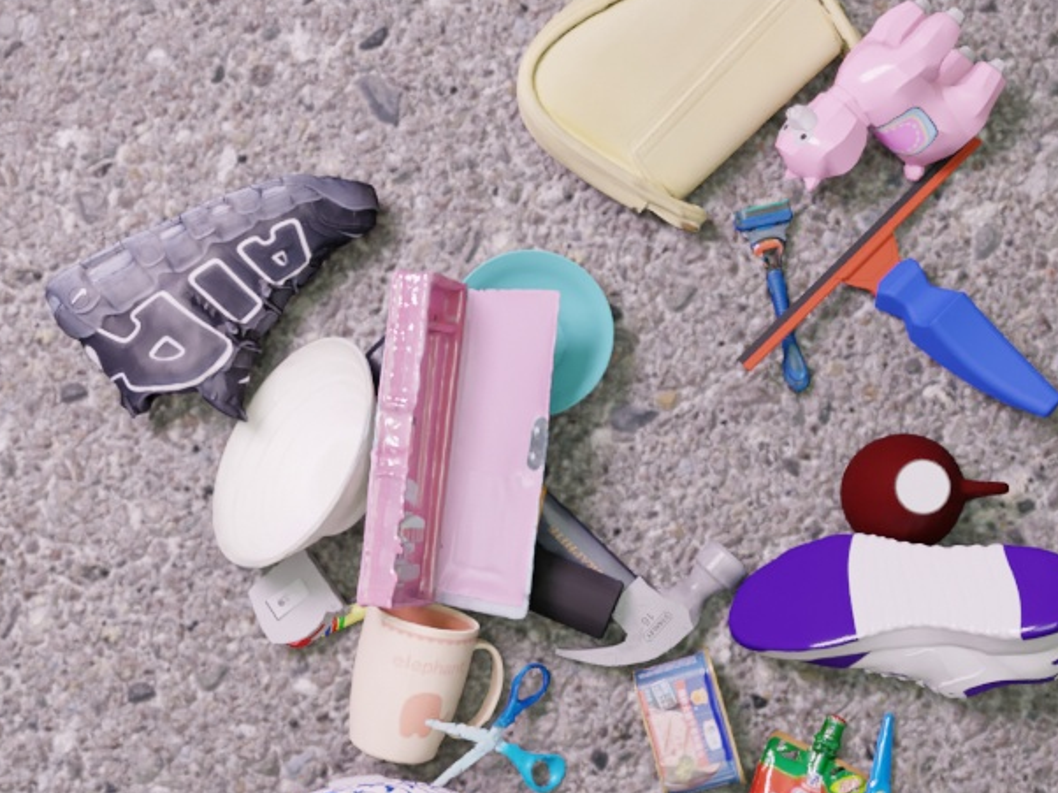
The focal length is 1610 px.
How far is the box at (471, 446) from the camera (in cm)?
110.5
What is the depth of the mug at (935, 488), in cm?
113.6
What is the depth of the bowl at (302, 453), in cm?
115.3
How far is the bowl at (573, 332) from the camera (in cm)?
117.8
